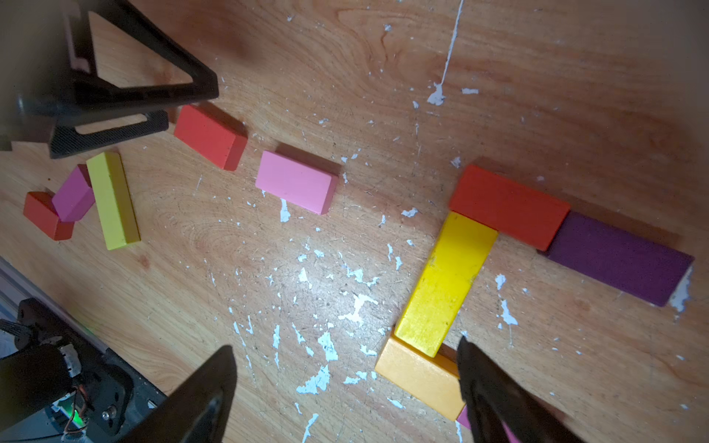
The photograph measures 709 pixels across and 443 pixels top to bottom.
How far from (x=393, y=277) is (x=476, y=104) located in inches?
4.92

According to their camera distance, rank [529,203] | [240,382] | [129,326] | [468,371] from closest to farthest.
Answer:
[468,371] → [529,203] → [240,382] → [129,326]

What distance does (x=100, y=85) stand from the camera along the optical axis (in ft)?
0.379

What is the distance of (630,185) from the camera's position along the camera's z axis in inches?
5.67

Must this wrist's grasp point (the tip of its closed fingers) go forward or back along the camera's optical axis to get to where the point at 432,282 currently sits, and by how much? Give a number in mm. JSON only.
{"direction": "forward", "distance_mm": 70}

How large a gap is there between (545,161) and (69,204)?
0.437 metres

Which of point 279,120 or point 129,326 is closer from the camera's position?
point 279,120

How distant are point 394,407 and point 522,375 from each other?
0.308 feet

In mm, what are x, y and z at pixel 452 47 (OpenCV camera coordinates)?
(71, -105, 166)

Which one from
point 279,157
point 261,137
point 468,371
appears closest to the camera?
point 468,371

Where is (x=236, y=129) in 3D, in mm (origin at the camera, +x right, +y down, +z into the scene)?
(-96, -71, 217)

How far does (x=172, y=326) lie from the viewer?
25.6 centimetres

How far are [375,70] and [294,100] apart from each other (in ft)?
0.220

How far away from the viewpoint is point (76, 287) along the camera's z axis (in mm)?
297

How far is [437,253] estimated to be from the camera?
163 millimetres

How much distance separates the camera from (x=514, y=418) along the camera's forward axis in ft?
0.214

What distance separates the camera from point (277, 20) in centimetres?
20.0

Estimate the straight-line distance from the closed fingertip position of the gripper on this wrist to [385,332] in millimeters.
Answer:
106

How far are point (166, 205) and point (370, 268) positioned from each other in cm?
21.0

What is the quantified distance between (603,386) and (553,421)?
0.154 metres

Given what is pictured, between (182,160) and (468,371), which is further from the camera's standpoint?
(182,160)

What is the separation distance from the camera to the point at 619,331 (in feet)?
0.494

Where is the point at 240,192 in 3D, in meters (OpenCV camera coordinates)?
(-0.095, -0.019, 0.221)

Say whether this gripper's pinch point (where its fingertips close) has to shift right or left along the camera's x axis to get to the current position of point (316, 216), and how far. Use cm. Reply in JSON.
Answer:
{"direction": "left", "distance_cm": 2.6}

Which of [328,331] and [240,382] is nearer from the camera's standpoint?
[328,331]

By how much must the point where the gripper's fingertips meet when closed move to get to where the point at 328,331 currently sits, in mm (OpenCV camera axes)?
(-16, 38, 110)

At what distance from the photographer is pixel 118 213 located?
0.811 feet
